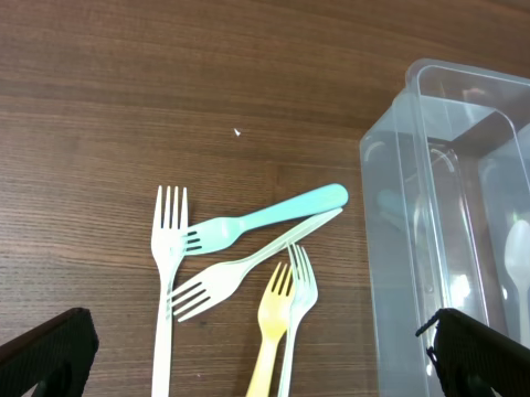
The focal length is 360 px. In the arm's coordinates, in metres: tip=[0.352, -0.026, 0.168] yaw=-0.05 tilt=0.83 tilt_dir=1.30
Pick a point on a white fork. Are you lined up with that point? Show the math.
White fork: pixel (167, 240)
Spot straight below the gripper: (205, 326)
Gap right in the image ~ -0.033 m
Gap up in the image ~ 0.061 m
Image right, in the arm's axes = (cos(yaw), sin(yaw)) = (cos(-0.05), sin(-0.05)) = (0.999, -0.050)
Image up, in the arm's axes = (-sin(yaw), cos(yaw)) = (0.050, 0.999)
Move = gap right * image right + gap up * image up = -0.033 * (0.999, -0.050) + 0.061 * (0.050, 0.999) = (-0.030, 0.063) m
Target = tip + move = (0.352, -0.026) + (-0.030, 0.063) = (0.322, 0.037) m
Length of the move = sqrt((-0.030)**2 + 0.063**2) = 0.070 m
Lined up (within 0.02 m)? 0.070 >= 0.02, so no
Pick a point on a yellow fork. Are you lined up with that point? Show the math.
Yellow fork: pixel (274, 308)
Spot straight below the gripper: (205, 326)
Gap right in the image ~ 0.051 m
Gap up in the image ~ 0.014 m
Image right, in the arm's axes = (cos(yaw), sin(yaw)) = (cos(-0.05), sin(-0.05)) = (0.999, -0.050)
Image up, in the arm's axes = (-sin(yaw), cos(yaw)) = (0.050, 0.999)
Move = gap right * image right + gap up * image up = 0.051 * (0.999, -0.050) + 0.014 * (0.050, 0.999) = (0.052, 0.011) m
Target = tip + move = (0.352, -0.026) + (0.052, 0.011) = (0.404, -0.015) m
Length of the move = sqrt(0.052**2 + 0.011**2) = 0.053 m
Lined up (within 0.02 m)? 0.053 >= 0.02, so no
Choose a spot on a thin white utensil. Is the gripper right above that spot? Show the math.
Thin white utensil: pixel (208, 288)
Spot straight below the gripper: (205, 326)
Gap right in the image ~ 0.001 m
Gap up in the image ~ 0.027 m
Image right, in the arm's axes = (cos(yaw), sin(yaw)) = (cos(-0.05), sin(-0.05)) = (0.999, -0.050)
Image up, in the arm's axes = (-sin(yaw), cos(yaw)) = (0.050, 0.999)
Move = gap right * image right + gap up * image up = 0.001 * (0.999, -0.050) + 0.027 * (0.050, 0.999) = (0.002, 0.027) m
Target = tip + move = (0.352, -0.026) + (0.002, 0.027) = (0.354, 0.001) m
Length of the move = sqrt(0.002**2 + 0.027**2) = 0.027 m
Lined up (within 0.02 m)? 0.027 >= 0.02, so no
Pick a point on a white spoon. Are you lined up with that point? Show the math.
White spoon: pixel (522, 257)
Spot straight below the gripper: (205, 326)
Gap right in the image ~ 0.272 m
Gap up in the image ~ 0.059 m
Image right, in the arm's axes = (cos(yaw), sin(yaw)) = (cos(-0.05), sin(-0.05)) = (0.999, -0.050)
Image up, in the arm's axes = (-sin(yaw), cos(yaw)) = (0.050, 0.999)
Move = gap right * image right + gap up * image up = 0.272 * (0.999, -0.050) + 0.059 * (0.050, 0.999) = (0.275, 0.045) m
Target = tip + move = (0.352, -0.026) + (0.275, 0.045) = (0.627, 0.019) m
Length of the move = sqrt(0.275**2 + 0.045**2) = 0.279 m
Lined up (within 0.02 m)? 0.279 >= 0.02, so no
